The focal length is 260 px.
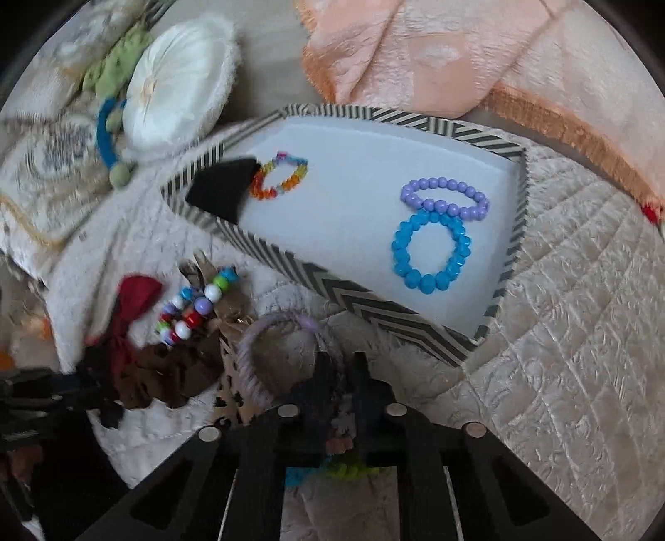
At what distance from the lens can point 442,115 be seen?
0.973 feet

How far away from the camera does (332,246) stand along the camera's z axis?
176 millimetres

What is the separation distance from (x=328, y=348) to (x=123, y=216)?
16.57 inches

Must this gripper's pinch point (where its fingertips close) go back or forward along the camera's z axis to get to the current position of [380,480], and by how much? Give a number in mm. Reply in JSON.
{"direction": "back", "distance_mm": 36}

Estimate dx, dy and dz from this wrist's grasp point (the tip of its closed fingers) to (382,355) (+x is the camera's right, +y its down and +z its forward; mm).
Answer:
(24, -5, 2)

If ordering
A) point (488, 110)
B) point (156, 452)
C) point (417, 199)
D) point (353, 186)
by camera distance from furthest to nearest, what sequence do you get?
point (488, 110), point (353, 186), point (417, 199), point (156, 452)

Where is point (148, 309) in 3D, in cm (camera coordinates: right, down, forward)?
(-15.7, 1.2, 17.4)

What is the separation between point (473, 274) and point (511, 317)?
0.04 meters

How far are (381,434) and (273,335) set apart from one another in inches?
3.64

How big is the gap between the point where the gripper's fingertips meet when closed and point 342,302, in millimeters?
35

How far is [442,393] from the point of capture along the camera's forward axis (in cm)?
11.4

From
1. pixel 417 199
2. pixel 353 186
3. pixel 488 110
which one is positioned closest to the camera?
pixel 417 199

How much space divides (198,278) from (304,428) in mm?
115

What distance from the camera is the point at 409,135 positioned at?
0.804 ft

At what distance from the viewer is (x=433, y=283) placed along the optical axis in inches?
5.62

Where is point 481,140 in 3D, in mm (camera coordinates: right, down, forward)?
(151, -160, 196)

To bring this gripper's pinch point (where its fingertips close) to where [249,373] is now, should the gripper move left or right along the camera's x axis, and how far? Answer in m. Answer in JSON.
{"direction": "left", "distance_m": 0.042}

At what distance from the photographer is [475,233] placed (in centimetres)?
16.1

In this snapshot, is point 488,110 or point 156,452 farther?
point 488,110

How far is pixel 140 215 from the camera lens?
11.26 inches

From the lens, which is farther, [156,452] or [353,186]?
[353,186]

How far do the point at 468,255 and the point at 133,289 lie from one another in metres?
0.26

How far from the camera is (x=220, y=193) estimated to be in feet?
0.63

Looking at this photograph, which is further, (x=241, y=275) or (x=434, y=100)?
(x=434, y=100)

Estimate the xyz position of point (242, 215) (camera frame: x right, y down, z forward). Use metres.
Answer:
(-0.084, -0.073, 0.214)

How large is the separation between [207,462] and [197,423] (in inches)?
3.34

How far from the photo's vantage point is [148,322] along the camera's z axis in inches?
6.58
